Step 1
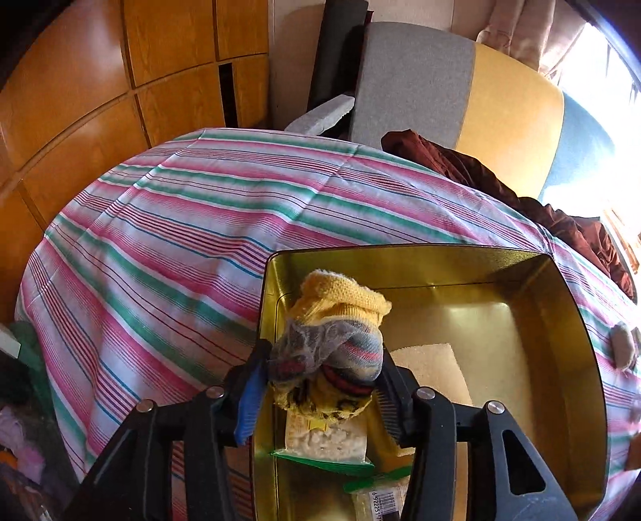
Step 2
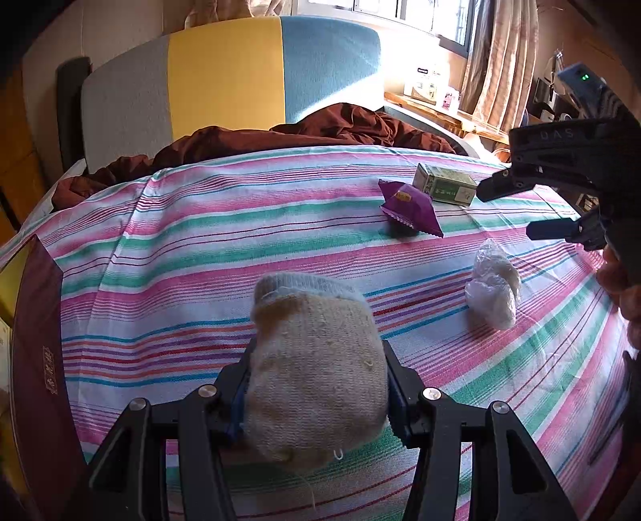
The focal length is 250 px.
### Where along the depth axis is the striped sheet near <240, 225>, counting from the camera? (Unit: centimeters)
~18.9 centimeters

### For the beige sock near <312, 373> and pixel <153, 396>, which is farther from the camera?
pixel <153, 396>

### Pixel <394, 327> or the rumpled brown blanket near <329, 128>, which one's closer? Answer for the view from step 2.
pixel <394, 327>

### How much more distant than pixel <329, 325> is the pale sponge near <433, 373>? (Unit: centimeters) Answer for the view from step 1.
~4.2 centimeters

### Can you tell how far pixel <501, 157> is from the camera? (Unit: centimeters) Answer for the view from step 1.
~59.9 centimeters

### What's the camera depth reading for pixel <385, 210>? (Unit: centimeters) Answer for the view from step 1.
~27.3 centimeters

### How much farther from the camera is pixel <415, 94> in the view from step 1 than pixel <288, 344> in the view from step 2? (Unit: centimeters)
51.4 centimeters

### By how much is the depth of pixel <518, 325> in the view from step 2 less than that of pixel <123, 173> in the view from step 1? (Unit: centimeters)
22.0 centimeters

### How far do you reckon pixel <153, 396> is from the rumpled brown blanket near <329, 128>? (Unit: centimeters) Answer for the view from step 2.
~49.6 centimeters

